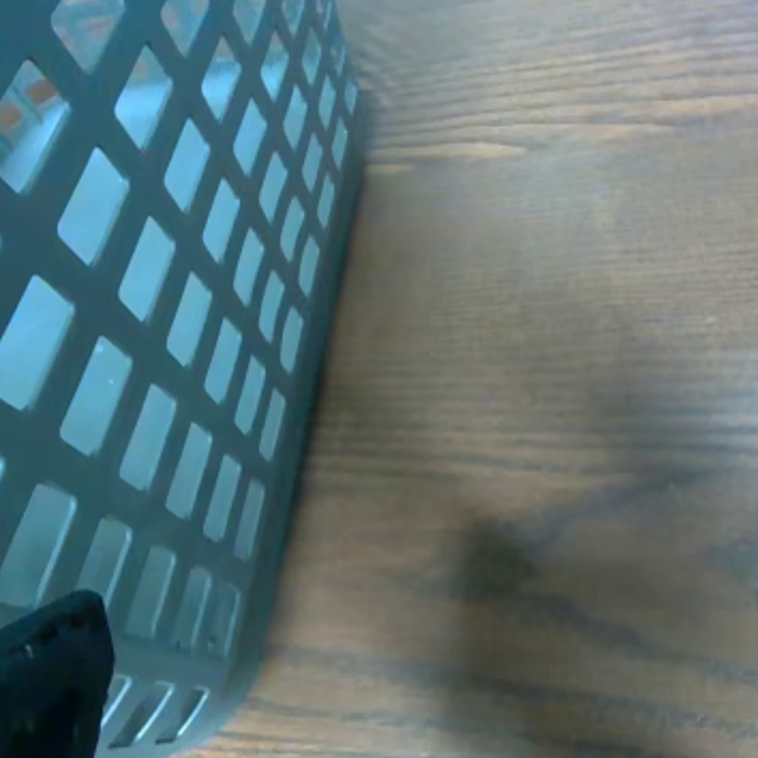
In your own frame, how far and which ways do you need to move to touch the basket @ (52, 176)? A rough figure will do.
0.08m to the left, then 0.05m up, then 0.07m forward

